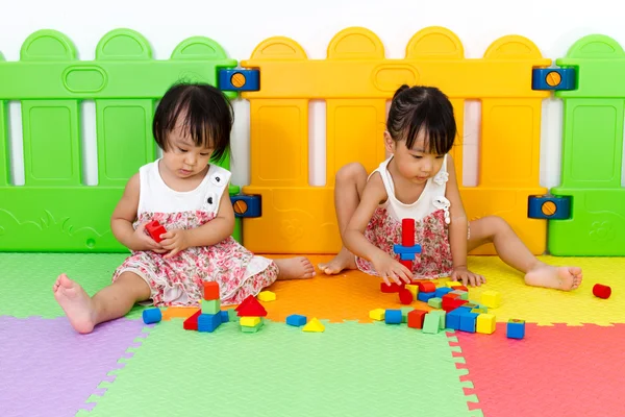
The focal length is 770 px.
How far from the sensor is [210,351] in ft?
3.98

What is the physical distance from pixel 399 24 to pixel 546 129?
1.49 feet

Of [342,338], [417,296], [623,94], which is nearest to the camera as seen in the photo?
[342,338]

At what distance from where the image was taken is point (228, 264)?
1575mm

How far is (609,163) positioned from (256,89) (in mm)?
892

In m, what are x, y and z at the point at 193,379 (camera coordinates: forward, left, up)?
(1.10, 0.17, -0.24)

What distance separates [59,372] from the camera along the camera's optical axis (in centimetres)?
113

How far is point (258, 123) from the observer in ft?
6.25

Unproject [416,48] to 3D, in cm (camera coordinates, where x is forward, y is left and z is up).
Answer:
(189, -25, 39)

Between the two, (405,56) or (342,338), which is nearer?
(342,338)

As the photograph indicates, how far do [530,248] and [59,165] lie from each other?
1.21 m

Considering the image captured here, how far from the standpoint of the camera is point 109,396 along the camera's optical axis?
1036mm

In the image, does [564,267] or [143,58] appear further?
[143,58]

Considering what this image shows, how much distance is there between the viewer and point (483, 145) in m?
1.90

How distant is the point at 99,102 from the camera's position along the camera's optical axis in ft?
6.30

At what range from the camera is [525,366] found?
1.15 meters

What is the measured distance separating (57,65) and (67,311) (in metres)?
0.85

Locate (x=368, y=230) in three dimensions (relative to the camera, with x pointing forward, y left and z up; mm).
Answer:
(1755, -127, -51)

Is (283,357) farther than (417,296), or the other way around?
(417,296)

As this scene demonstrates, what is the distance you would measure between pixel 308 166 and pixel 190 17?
485 millimetres

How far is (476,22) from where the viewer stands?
6.32 feet

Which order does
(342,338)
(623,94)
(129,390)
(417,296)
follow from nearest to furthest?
(129,390)
(342,338)
(417,296)
(623,94)

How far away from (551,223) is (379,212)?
49cm
